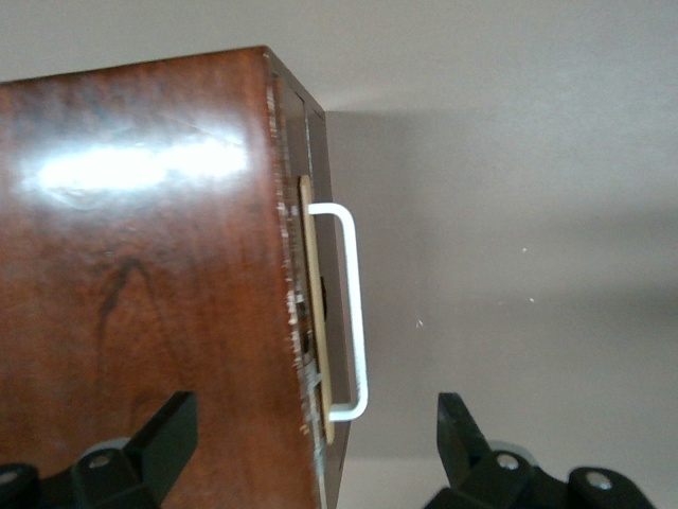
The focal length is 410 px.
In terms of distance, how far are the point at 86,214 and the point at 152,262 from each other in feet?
0.17

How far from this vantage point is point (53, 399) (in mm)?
279

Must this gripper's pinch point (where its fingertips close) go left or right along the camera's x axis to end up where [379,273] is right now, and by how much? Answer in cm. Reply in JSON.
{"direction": "right", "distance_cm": 5.2}

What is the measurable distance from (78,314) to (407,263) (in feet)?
1.01

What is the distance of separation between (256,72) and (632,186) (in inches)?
15.28

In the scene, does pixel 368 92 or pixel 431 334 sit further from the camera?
pixel 431 334

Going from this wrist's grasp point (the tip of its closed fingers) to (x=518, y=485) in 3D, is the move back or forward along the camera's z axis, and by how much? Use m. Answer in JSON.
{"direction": "back", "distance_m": 0.069}

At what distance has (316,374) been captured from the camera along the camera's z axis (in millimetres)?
277

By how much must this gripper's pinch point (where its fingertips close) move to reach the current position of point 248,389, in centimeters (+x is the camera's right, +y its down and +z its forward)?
(-4.9, 2.0, 9.5)

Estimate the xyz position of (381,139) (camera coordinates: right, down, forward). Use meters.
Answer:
(0.042, -0.125, 0.431)

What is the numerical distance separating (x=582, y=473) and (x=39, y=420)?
33.2 centimetres

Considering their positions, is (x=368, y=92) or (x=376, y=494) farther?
(x=376, y=494)

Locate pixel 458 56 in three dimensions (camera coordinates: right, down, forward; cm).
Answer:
(11.6, -20.2, 40.8)

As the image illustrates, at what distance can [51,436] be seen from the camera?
0.28 metres

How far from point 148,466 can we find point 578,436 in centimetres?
49.3

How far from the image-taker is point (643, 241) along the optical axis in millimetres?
418

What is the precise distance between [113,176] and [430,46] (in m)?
0.32

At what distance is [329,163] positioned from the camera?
441mm

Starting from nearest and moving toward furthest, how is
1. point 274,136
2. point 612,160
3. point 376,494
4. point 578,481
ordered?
point 578,481, point 274,136, point 612,160, point 376,494

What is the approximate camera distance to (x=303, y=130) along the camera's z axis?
0.973ft

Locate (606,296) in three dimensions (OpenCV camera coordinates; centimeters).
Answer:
(28.0, 3.9, 43.1)

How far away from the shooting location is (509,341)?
452 mm

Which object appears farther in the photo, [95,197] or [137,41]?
[137,41]

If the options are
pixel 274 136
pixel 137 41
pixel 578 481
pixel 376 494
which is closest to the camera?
pixel 578 481

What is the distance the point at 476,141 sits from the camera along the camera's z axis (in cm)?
42.1

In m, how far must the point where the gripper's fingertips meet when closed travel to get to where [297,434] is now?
0.11

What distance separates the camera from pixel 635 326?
43.2cm
